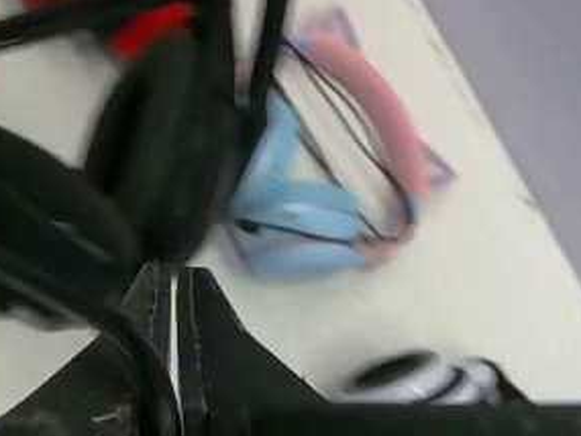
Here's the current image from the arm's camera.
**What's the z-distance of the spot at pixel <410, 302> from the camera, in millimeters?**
The spot at pixel <410, 302> sits about 646 millimeters away.

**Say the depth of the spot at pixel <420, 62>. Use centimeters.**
That's 71.1 centimeters.

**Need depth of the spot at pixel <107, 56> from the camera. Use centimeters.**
54.6 centimeters or so.

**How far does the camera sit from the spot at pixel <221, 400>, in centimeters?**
It's roughly 8.0 centimeters from the lens.

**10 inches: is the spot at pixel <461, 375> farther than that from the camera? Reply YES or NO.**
YES.

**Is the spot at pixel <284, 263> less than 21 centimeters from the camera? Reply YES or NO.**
NO.

